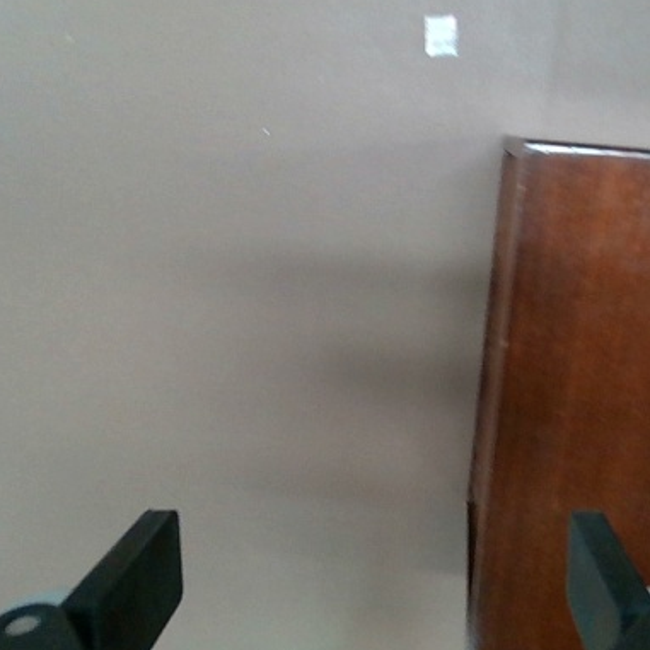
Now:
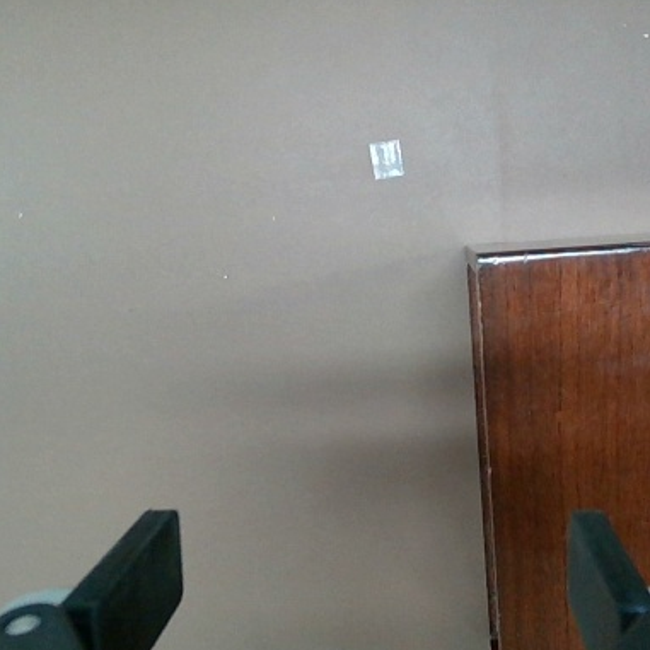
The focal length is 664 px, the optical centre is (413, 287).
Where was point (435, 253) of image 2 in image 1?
[475, 138]
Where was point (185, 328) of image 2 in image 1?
[221, 176]
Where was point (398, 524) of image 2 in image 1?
[399, 388]
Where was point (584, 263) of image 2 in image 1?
[627, 164]
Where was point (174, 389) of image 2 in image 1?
[205, 234]
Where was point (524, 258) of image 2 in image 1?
[570, 150]
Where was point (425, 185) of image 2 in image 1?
[476, 67]
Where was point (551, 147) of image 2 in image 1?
[608, 48]
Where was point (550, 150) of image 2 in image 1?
[605, 51]
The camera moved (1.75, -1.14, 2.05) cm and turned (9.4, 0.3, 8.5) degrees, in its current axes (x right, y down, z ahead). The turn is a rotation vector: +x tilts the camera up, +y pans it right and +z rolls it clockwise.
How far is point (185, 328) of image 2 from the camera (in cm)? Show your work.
In image 1: (221, 176)
Lens distortion: small
Without the rotation = (221, 176) rotated by (-9.4, -0.3, -8.5) degrees = (213, 315)
Parallax in x = 213 - 185 = 28 px
Pixels from centre = 213 - 413 = -200 px
Depth = (focal length * move right - pixels from centre * move ahead) / parallax = (664 * 1.75 - (-200) * 2.05) / 28 = (1162 - (-410)) / 28 = 1572 / 28 = 56.1 cm
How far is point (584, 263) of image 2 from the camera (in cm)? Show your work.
In image 1: (627, 164)
Lens distortion: small
Without the rotation = (627, 164) rotated by (-9.4, -0.3, -8.5) degrees = (607, 245)
Parallax in x = 607 - 584 = 23 px
Pixels from centre = 607 - 413 = 194 px
Depth = (focal length * move right - pixels from centre * move ahead) / parallax = (664 * 1.75 - 194 * 2.05) / 23 = (1162 - 397.7) / 23 = 764.3 / 23 = 33.2 cm
